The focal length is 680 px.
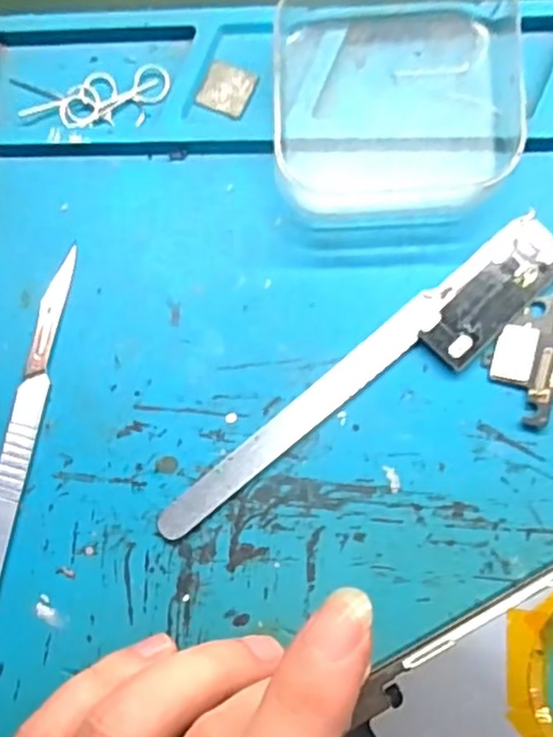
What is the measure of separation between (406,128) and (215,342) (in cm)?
7.8

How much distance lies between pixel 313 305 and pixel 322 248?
16 mm

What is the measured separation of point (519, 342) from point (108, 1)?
158 millimetres

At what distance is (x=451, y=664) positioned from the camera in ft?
0.556

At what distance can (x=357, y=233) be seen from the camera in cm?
21.3

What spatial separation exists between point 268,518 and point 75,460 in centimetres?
5.7

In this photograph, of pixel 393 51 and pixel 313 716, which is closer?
pixel 313 716

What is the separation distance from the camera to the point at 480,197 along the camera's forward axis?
0.214 meters

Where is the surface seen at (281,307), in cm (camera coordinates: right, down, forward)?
(0.0, -1.5, 20.5)

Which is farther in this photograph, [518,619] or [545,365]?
[545,365]

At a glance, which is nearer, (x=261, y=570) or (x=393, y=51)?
(x=261, y=570)

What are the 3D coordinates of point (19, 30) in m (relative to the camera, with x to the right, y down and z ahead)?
(-0.078, -0.098, 0.224)

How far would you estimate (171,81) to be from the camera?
22.2 centimetres

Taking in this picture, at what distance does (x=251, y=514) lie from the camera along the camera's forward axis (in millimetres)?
186

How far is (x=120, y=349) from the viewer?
0.199 metres

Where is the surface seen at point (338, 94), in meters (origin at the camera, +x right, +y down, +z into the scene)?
(0.015, -0.073, 0.220)

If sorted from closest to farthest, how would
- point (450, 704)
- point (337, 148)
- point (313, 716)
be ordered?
point (313, 716) < point (450, 704) < point (337, 148)

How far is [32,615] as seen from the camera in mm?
173

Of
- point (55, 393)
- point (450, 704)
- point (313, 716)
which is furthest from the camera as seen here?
point (55, 393)

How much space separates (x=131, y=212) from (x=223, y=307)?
0.129 feet

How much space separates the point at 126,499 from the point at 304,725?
0.291 ft

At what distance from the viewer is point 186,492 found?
0.185 m

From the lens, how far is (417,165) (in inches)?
8.49
